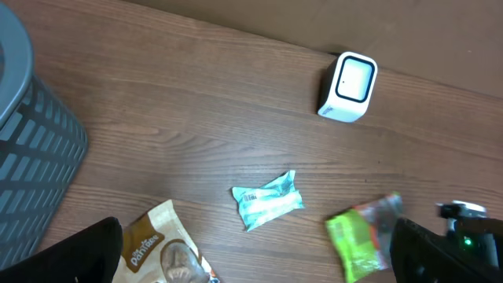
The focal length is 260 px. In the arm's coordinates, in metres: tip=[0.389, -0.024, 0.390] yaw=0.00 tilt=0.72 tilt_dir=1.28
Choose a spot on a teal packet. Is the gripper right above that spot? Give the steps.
Teal packet: pixel (266, 201)
Spot straight below the gripper: (201, 207)
Offset right in the image ≈ 0.121 m
Offset up in the image ≈ 0.011 m
Image right, in the arm's axes = (cos(yaw), sin(yaw)) = (cos(0.00), sin(0.00)) = (1.000, 0.000)
Image up, in the arm's axes = (-sin(yaw), cos(yaw)) = (0.000, 1.000)
Move = offset right · image right + offset up · image up = 0.121 · (1.000, 0.000) + 0.011 · (0.000, 1.000) = (0.121, 0.011) m
Goal = tip + move = (0.389, -0.024) + (0.121, 0.011) = (0.510, -0.013) m
Distance to move = √(0.121² + 0.011²) = 0.121 m
Lined up (within 0.02 m)? 0.121 ≥ 0.02, so no
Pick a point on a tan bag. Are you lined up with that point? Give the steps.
Tan bag: pixel (161, 259)
Spot straight below the gripper: (201, 207)
Offset right in the image ≈ -0.060 m
Offset up in the image ≈ -0.080 m
Image right, in the arm's axes = (cos(yaw), sin(yaw)) = (cos(0.00), sin(0.00)) = (1.000, 0.000)
Image up, in the arm's axes = (-sin(yaw), cos(yaw)) = (0.000, 1.000)
Move = offset right · image right + offset up · image up = -0.060 · (1.000, 0.000) + (-0.080) · (0.000, 1.000) = (-0.060, -0.080) m
Goal = tip + move = (0.389, -0.024) + (-0.060, -0.080) = (0.329, -0.104) m
Distance to move = √((-0.060)² + (-0.080)²) = 0.100 m
Lined up (within 0.02 m)? 0.100 ≥ 0.02, so no
